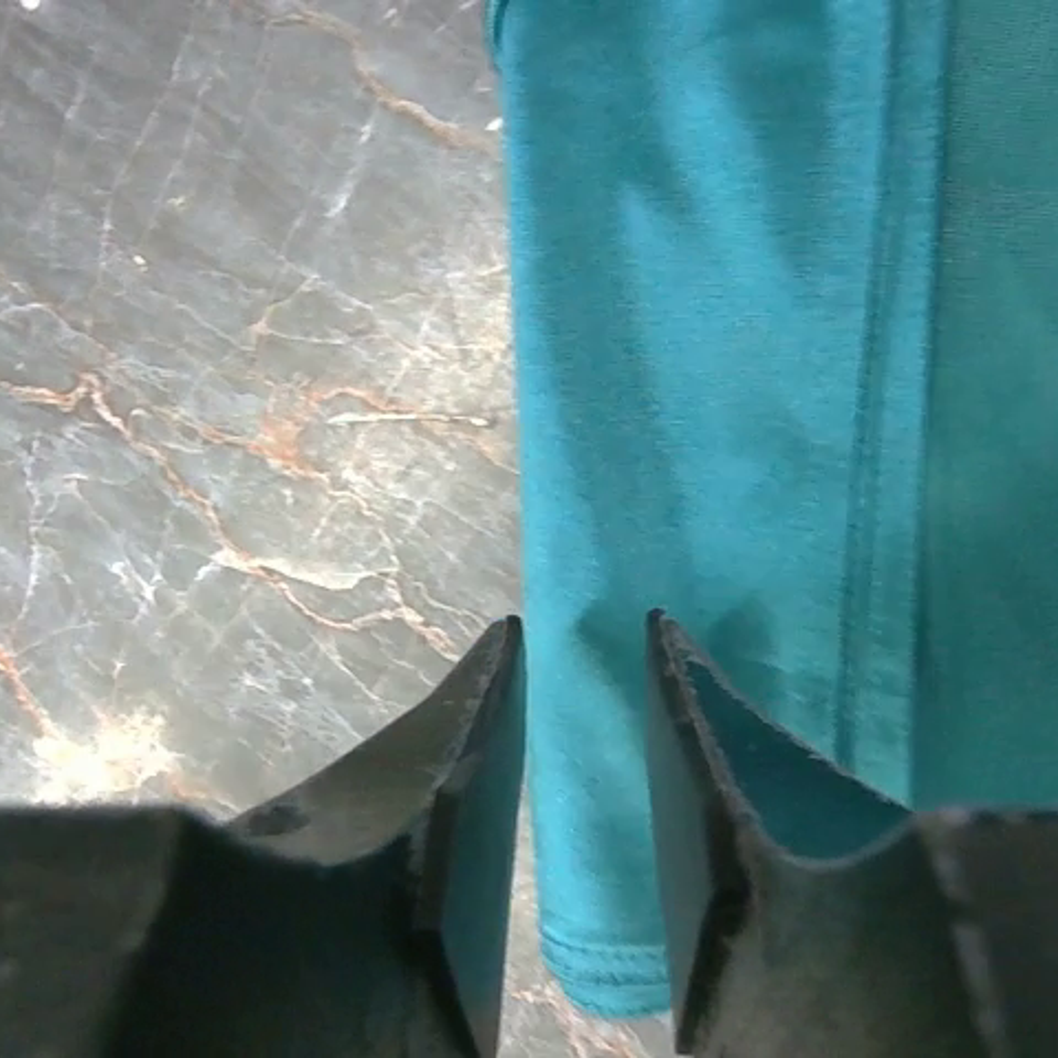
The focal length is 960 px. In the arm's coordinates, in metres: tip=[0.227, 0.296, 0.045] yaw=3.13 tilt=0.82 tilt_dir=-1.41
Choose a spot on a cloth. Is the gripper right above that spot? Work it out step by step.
Cloth: pixel (1017, 281)
Spot straight below the gripper: (614, 611)
Error right in the picture ≈ 0.069 m
Error up in the picture ≈ 0.059 m
Picture right, in the arm's axes = (cos(yaw), sin(yaw)) = (cos(3.13), sin(3.13)) = (-1.000, 0.012)
Picture up, in the arm's axes = (-sin(yaw), cos(yaw)) = (-0.012, -1.000)
Move = error right * picture right + error up * picture up = 0.069 * (-1.000, 0.012) + 0.059 * (-0.012, -1.000) = (-0.070, -0.058) m
Target = tip + move = (0.227, 0.296) + (-0.070, -0.058) = (0.157, 0.238) m
Length of the move = sqrt((-0.070)^2 + (-0.058)^2) = 0.091 m
Lined up (within 0.02 m)? 0.091 >= 0.02, so no
